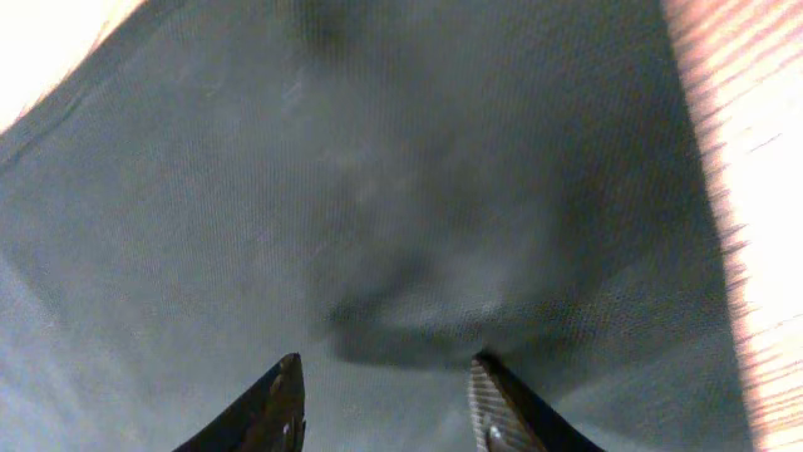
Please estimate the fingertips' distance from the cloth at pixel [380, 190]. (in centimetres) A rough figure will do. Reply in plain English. The cloth at pixel [380, 190] sits 4 cm from the gripper's fingertips.
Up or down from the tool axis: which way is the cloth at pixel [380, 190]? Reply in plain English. For pointing at the cloth at pixel [380, 190], the required vertical shift in the end effector's frame is up.
